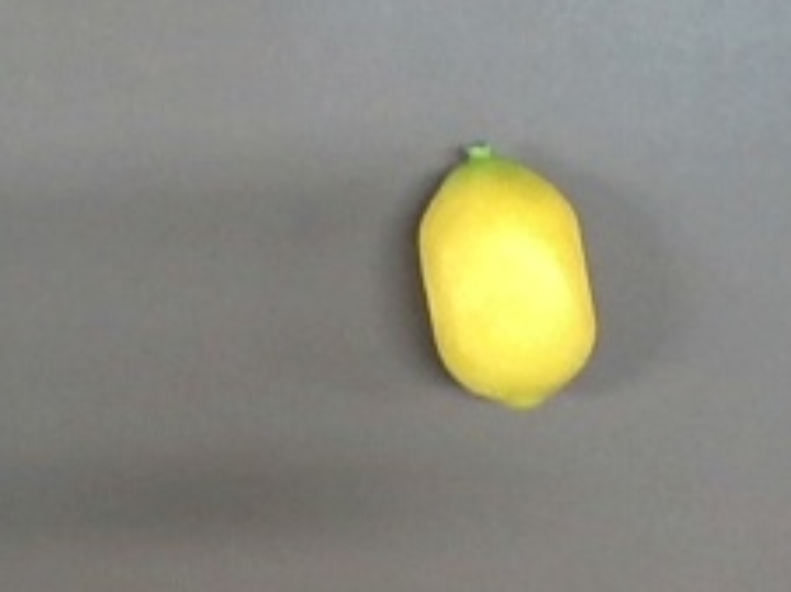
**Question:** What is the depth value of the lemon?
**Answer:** About 45.3 centimeters.

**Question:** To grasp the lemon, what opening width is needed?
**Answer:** About 5.9 centimeters.

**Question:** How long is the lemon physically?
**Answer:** About 9.4 centimeters.

